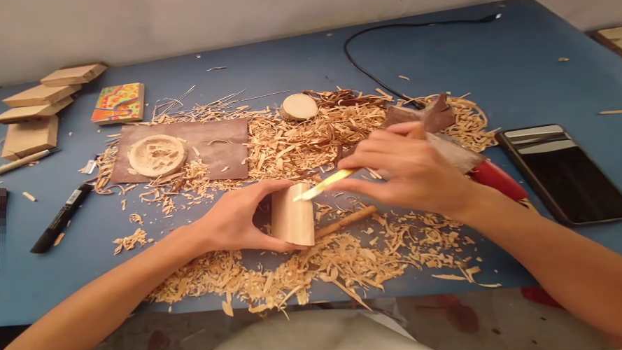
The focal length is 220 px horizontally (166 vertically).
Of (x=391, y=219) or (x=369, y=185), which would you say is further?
(x=391, y=219)

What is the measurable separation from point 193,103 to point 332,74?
259mm

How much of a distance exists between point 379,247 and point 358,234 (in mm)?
30

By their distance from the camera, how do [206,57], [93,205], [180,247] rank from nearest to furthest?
[180,247] < [93,205] < [206,57]

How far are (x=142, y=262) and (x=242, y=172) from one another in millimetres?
192

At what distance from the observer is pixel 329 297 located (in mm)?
272

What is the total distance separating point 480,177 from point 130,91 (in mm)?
574

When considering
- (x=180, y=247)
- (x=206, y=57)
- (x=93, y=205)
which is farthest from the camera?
(x=206, y=57)

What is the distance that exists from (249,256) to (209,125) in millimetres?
271

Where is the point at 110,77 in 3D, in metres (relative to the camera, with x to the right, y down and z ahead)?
(-0.419, -0.278, 0.372)

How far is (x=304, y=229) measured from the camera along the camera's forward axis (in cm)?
22.9

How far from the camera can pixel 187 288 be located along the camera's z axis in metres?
0.251

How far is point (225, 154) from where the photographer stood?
0.322 meters

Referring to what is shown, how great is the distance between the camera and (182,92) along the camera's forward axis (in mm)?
368

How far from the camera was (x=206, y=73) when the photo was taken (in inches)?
15.43

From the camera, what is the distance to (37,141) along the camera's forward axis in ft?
0.905

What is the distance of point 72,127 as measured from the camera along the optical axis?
0.313 m

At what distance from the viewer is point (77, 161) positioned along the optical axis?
297 mm

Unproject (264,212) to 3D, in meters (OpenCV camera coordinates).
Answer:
(-0.067, 0.070, 0.305)

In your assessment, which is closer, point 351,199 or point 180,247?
point 180,247

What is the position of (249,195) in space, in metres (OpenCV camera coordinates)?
(-0.068, 0.030, 0.235)

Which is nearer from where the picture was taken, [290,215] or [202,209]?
[290,215]

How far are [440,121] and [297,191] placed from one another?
0.245 m
